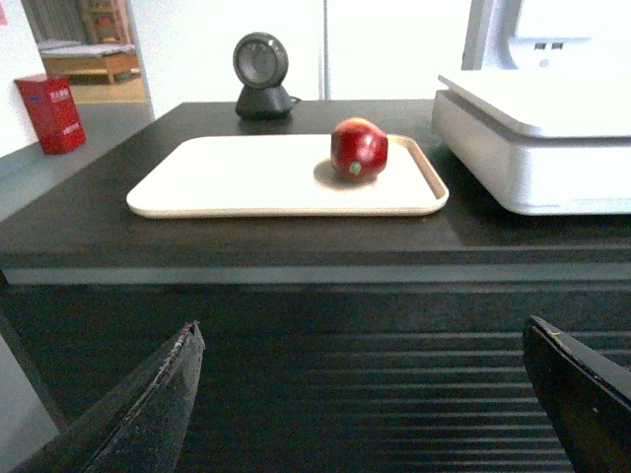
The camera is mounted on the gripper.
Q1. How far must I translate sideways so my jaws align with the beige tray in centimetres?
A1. left: 5.0

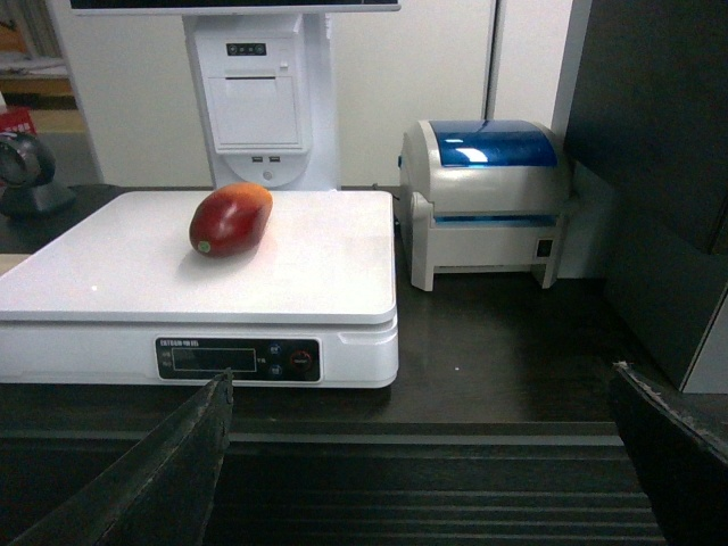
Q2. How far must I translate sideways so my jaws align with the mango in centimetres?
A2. left: 13.7

